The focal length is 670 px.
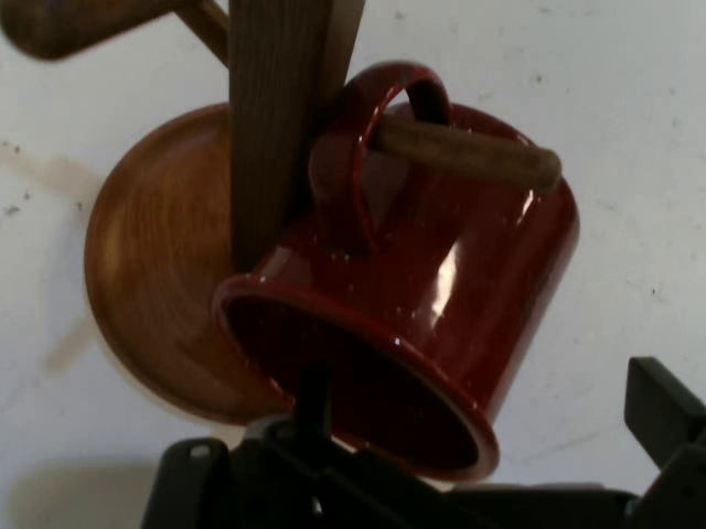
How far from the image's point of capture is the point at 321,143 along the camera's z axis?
16.4cm

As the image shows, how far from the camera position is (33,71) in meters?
0.319

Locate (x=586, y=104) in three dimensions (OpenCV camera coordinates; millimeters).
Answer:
(123, -85, 356)

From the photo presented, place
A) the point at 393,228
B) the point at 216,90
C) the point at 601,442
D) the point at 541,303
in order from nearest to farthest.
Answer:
the point at 393,228 < the point at 541,303 < the point at 601,442 < the point at 216,90

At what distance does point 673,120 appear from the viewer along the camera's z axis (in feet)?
1.182

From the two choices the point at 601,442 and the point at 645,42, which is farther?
the point at 645,42

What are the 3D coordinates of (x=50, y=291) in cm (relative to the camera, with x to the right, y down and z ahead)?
(-12.9, 1.2, 28.6)

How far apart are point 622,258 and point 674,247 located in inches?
1.14

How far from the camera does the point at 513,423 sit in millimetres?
294

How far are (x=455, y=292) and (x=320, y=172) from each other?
48 mm

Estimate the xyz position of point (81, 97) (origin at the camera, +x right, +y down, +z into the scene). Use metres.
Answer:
(-0.129, -0.079, 0.318)

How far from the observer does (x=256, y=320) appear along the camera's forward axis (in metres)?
0.231

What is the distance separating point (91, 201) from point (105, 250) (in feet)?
0.102

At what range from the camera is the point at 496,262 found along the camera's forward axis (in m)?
0.185

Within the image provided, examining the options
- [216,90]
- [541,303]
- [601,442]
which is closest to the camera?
[541,303]

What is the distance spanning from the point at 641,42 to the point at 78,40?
0.372 m

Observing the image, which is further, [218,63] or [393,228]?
[218,63]

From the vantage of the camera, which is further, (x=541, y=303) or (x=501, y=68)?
(x=501, y=68)

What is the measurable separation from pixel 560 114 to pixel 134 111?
0.215 metres

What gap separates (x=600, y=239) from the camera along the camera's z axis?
1.083 feet

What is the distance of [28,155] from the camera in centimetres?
30.5

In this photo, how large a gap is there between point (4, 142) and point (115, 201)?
62mm

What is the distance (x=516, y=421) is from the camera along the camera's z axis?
0.294 meters
